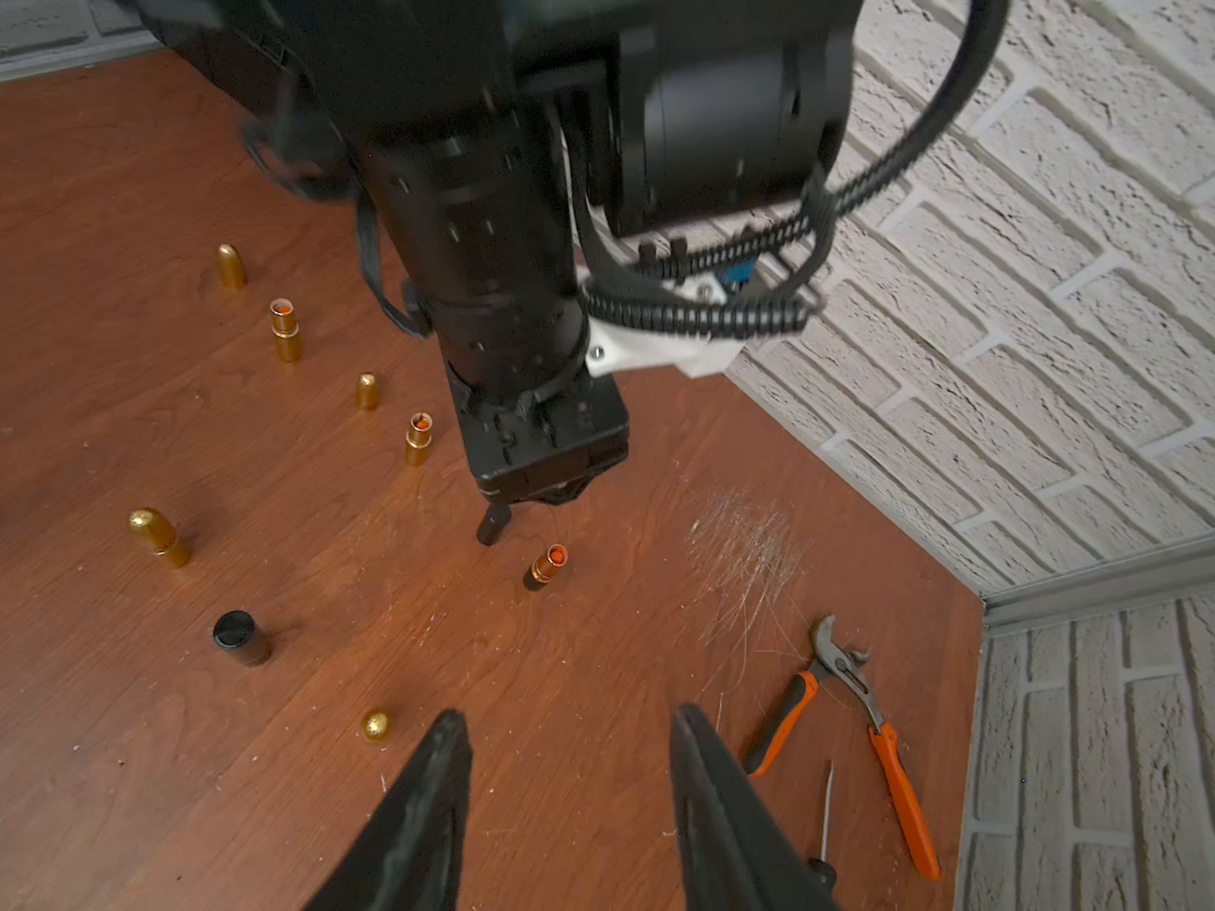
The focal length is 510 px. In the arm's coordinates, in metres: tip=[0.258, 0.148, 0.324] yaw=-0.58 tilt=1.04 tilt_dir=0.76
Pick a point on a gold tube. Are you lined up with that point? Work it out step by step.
Gold tube: at (284, 314)
Where the gripper would land if lowered straight down: (412, 763)
Offset right in the picture ≈ -0.150 m
Offset up in the picture ≈ 0.283 m
Picture right, in the arm's axes = (cos(yaw), sin(yaw)) = (cos(-0.58), sin(-0.58)) = (0.836, -0.548)
Picture up, in the arm's axes = (-sin(yaw), cos(yaw)) = (0.548, 0.836)
Move = offset right · picture right + offset up · picture up = -0.150 · (0.836, -0.548) + 0.283 · (0.548, 0.836) = (0.030, 0.319) m
Goal = tip + move = (0.258, 0.148) + (0.030, 0.319) = (0.288, 0.467) m
Distance to move = √(0.030² + 0.319²) = 0.320 m
Lined up (within 0.02 m)? 0.320 ≥ 0.02, so no
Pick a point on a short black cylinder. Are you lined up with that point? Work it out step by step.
Short black cylinder: at (238, 637)
Where the gripper would land if lowered straight down: (412, 763)
Offset right in the picture ≈ -0.109 m
Offset up in the picture ≈ 0.055 m
Picture right, in the arm's axes = (cos(yaw), sin(yaw)) = (cos(-0.58), sin(-0.58)) = (0.836, -0.548)
Picture up, in the arm's axes = (-sin(yaw), cos(yaw)) = (0.548, 0.836)
Move = offset right · picture right + offset up · picture up = -0.109 · (0.836, -0.548) + 0.055 · (0.548, 0.836) = (-0.061, 0.106) m
Goal = tip + move = (0.258, 0.148) + (-0.061, 0.106) = (0.197, 0.254) m
Distance to move = √((-0.061)² + 0.106²) = 0.122 m
Lined up (within 0.02 m)? 0.122 ≥ 0.02, so no
